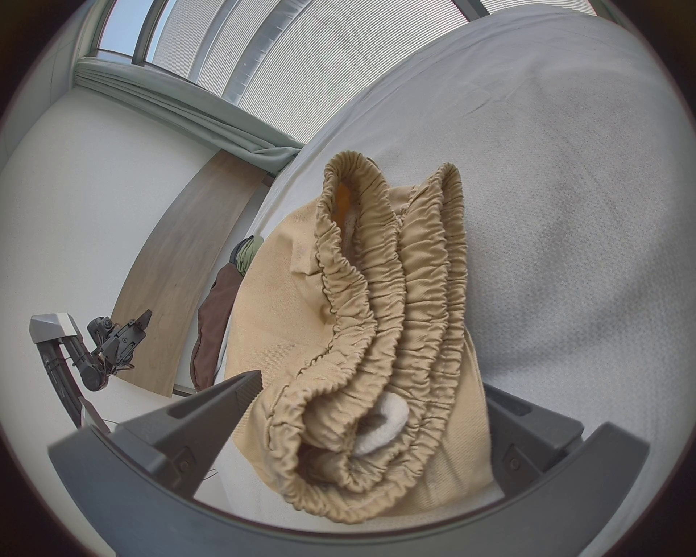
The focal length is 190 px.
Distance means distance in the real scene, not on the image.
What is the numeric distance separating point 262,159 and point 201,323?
106.1cm

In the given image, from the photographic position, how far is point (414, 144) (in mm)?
140

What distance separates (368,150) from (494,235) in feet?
0.676

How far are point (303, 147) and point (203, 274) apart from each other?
94.3 centimetres

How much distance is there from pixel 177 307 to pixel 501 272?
107.3 cm

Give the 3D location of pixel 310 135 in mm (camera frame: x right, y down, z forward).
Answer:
(-235, -922, 1016)

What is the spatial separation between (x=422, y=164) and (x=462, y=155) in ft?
0.106

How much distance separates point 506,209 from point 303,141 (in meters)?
1.370

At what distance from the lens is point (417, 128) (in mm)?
147

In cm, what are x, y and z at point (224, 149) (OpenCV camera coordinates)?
(-80.1, -83.9, 93.3)

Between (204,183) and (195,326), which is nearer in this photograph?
(195,326)

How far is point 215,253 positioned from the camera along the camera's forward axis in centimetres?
87.9

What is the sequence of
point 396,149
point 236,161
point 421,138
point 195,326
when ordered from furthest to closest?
point 236,161 > point 195,326 > point 396,149 > point 421,138

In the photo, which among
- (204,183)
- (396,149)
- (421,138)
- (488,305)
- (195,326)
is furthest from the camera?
(204,183)

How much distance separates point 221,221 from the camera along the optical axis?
933mm

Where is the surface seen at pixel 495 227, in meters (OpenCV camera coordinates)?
(0.067, -0.023, 0.069)

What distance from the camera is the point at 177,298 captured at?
69.6cm

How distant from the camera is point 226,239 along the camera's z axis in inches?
36.81

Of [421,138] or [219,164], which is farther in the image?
[219,164]

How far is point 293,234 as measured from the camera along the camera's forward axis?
0.149 meters

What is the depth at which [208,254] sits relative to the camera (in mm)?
849

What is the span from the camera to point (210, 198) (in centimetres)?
90.8

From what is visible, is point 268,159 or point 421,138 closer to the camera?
point 421,138
